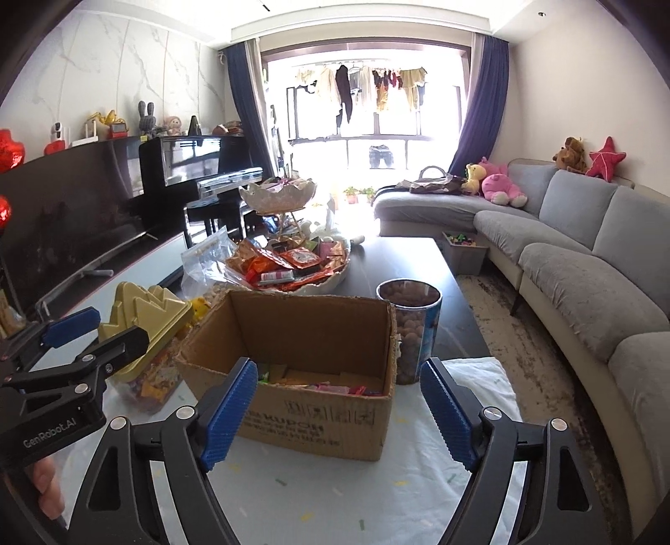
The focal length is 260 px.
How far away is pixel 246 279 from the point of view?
54.5 cm

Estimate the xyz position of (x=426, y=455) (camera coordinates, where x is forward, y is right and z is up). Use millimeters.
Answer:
(266, 112, -211)

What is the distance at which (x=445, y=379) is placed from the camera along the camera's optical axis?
92mm

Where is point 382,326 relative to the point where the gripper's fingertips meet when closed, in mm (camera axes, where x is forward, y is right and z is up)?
(199, 55, -12)

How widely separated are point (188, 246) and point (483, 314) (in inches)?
73.97

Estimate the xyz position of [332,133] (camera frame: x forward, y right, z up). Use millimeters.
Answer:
(3574, -102, 2452)

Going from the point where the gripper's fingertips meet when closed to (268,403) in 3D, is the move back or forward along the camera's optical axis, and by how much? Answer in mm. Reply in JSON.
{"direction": "forward", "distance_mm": 94}

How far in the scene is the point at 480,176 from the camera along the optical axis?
198.9 cm

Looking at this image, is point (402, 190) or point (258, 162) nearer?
point (402, 190)

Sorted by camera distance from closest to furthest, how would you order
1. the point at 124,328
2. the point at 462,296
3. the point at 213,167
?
the point at 124,328, the point at 462,296, the point at 213,167

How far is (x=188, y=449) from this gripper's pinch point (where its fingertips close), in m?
0.087

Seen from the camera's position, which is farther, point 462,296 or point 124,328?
point 462,296

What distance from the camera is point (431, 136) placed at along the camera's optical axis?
10.017 feet

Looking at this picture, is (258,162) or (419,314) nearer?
(419,314)

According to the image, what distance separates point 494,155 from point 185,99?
3.124 meters

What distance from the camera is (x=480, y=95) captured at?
1.751m

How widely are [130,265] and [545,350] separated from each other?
6.999 feet

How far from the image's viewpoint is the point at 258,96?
6.757 feet

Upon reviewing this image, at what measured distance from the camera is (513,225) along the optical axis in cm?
116.9

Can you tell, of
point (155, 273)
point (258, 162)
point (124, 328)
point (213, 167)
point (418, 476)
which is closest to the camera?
point (418, 476)

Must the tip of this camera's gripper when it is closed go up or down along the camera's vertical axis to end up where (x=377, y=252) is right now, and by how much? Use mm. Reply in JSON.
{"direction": "up", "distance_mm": 162}

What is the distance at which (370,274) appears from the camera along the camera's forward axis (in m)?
0.726

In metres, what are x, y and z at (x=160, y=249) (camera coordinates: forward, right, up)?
(1.292, -1.086, 0.239)

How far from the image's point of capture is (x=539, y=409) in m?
0.639

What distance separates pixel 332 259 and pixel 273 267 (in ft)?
0.444

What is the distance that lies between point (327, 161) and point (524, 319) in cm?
370.5

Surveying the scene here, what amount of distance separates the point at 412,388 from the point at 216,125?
303.7 centimetres
